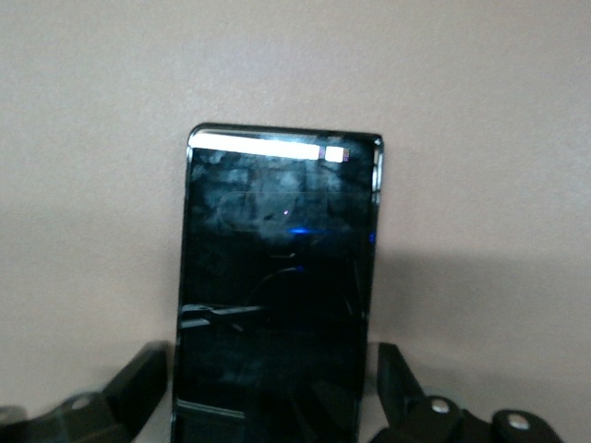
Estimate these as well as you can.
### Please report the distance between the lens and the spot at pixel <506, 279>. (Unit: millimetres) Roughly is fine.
Somewhere near 140 millimeters.

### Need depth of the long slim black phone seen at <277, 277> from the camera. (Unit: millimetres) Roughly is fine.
Approximately 131 millimeters.

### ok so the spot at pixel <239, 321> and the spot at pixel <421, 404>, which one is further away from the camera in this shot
The spot at pixel <239, 321>, by depth.

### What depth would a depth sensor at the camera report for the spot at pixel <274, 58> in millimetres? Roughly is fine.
137 millimeters from the camera.

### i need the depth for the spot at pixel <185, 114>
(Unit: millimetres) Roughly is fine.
It's about 140 millimeters away.

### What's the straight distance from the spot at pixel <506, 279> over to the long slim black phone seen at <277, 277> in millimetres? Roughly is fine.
Straight line: 91 millimeters.

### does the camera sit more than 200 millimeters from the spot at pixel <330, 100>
no

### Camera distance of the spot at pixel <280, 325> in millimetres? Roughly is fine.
The spot at pixel <280, 325> sits about 132 millimeters away.

